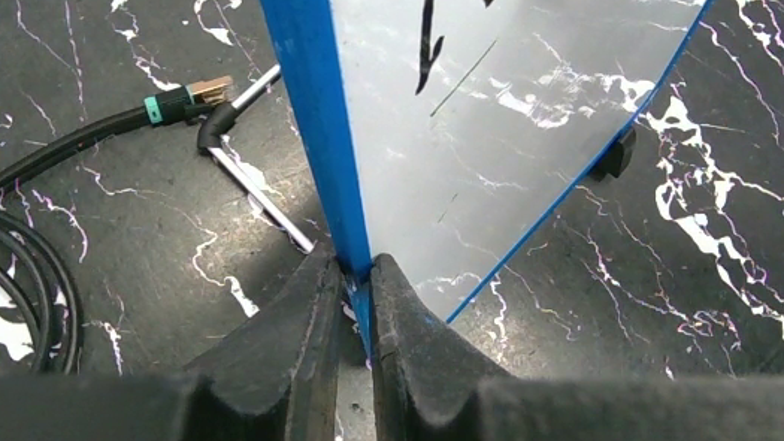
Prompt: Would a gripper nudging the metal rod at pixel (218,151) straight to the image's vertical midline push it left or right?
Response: right

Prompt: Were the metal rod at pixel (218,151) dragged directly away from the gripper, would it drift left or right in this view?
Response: left

